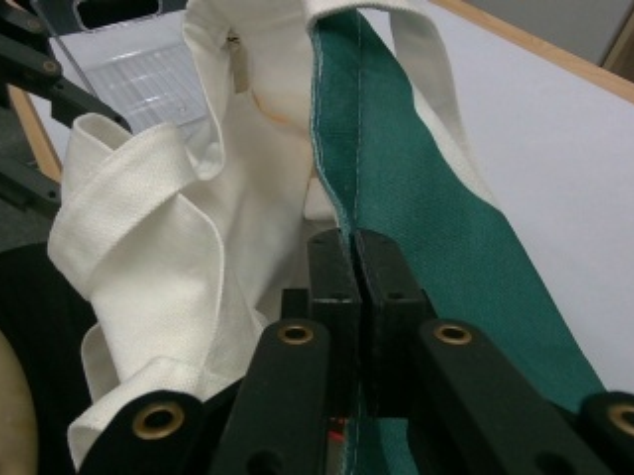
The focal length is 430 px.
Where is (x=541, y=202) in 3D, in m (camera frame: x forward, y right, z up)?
(0.341, 0.177, 0.027)

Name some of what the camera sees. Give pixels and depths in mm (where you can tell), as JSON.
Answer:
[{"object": "green panel", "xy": [444, 228]}, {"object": "folded white strap", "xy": [137, 228], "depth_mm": 155}]

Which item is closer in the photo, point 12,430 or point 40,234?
point 12,430

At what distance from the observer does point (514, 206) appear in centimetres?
33.8

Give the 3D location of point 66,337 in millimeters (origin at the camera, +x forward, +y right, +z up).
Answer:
(365, -216, -86)

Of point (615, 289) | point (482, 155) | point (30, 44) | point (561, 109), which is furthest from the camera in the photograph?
point (561, 109)

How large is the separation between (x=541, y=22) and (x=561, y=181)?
136.1cm

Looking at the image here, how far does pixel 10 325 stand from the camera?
0.365 m

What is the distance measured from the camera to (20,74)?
0.630ft

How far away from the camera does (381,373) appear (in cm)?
7.9

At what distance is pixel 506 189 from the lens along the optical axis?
35.0 cm

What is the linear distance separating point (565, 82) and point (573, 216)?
20.3 cm

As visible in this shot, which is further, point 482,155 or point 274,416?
point 482,155

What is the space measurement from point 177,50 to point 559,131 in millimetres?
407

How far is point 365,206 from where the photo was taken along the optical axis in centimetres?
15.9

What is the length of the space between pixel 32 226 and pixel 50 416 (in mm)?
989

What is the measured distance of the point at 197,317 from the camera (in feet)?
0.530

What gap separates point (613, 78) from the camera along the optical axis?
50.0cm
